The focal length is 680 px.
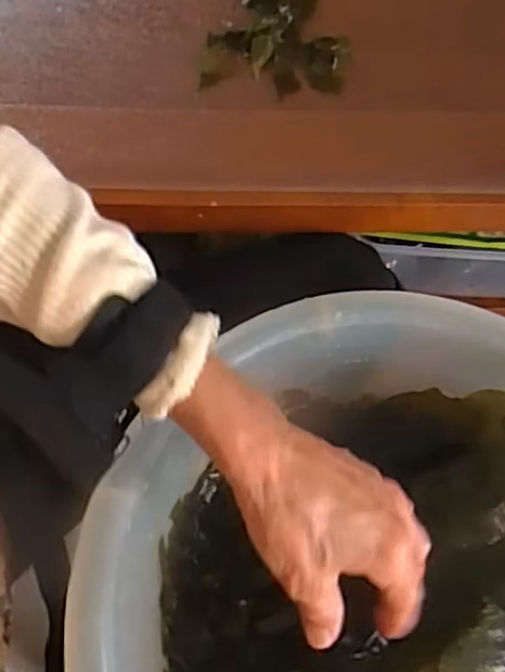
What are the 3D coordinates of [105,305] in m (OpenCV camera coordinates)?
(-0.060, -0.013, 0.280)

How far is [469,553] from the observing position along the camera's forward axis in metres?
0.433

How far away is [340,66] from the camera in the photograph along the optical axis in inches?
18.29

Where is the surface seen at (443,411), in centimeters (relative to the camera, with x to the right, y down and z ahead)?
(13.0, 5.0, 45.8)

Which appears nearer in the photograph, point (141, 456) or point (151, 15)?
point (141, 456)

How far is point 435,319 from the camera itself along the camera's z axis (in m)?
0.407

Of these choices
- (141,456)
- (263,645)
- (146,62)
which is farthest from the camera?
(146,62)

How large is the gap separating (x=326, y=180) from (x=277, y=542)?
0.227 meters

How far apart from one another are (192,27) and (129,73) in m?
0.064

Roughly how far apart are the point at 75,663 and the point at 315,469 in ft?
0.475

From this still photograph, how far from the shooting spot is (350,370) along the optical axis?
0.450m

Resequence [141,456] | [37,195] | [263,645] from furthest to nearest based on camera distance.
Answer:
1. [263,645]
2. [141,456]
3. [37,195]

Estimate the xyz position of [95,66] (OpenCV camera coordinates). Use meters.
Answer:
(-0.108, -0.187, 0.459)

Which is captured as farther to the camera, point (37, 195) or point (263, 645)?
point (263, 645)

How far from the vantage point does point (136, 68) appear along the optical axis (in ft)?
1.507

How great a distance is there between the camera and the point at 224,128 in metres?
0.436

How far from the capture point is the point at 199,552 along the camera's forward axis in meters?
0.429

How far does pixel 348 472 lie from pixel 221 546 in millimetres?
142

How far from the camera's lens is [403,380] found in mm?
456

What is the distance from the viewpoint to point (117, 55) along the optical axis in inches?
18.26

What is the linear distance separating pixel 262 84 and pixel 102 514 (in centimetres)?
29.5

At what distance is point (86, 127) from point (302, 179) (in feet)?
0.473

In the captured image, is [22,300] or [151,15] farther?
[151,15]
